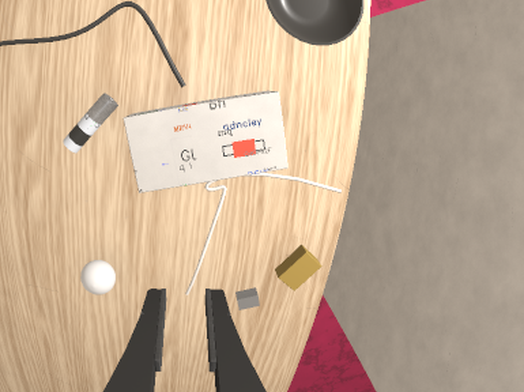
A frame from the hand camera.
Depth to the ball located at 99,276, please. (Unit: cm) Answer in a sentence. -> The ball located at 99,276 appears at a camera distance of 34.5 cm.
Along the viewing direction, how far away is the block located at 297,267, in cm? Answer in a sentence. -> The block located at 297,267 sits 40.8 cm from the camera.
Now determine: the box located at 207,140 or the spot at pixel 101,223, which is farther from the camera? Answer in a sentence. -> Between the box located at 207,140 and the spot at pixel 101,223, the greater distance from the camera belongs to the spot at pixel 101,223.
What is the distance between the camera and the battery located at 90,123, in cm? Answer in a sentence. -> The scene depth at the battery located at 90,123 is 30.8 cm.
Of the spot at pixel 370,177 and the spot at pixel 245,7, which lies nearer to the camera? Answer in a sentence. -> For the spot at pixel 370,177 versus the spot at pixel 245,7, closer to the camera is the spot at pixel 245,7.
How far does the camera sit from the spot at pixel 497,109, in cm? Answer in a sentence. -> The camera sees the spot at pixel 497,109 at a depth of 50.7 cm.
